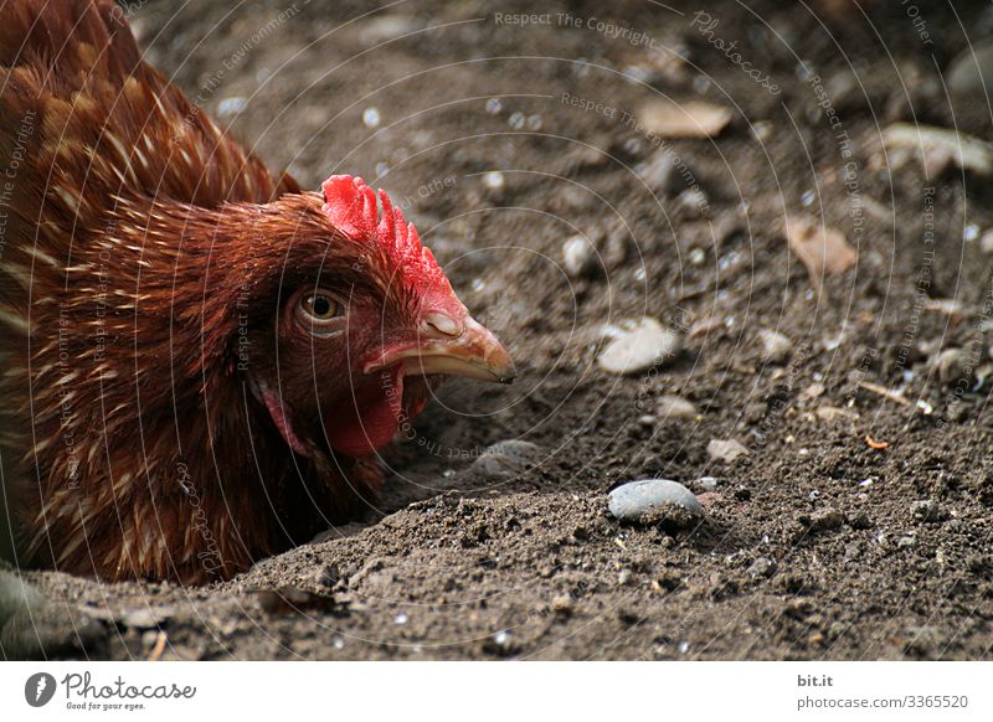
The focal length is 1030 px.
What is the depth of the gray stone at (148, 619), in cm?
215.8
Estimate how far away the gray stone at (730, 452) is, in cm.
312.3
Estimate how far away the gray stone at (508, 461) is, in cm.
310.5
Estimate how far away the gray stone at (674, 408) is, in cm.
329.9
